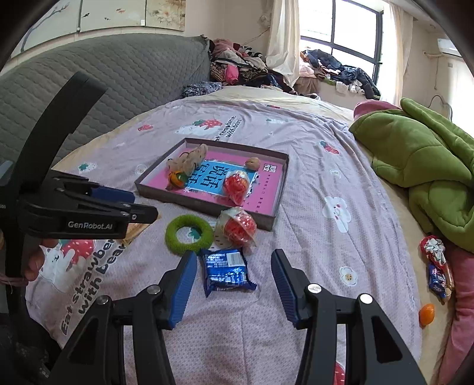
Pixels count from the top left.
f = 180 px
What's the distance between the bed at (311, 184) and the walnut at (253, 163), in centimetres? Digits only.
14.6
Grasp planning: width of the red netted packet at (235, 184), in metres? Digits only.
0.046
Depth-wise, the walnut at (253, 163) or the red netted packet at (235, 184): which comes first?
red netted packet
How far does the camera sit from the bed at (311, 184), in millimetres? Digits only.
399
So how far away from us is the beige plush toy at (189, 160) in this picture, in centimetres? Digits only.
38.6
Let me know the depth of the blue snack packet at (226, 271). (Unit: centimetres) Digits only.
22.3
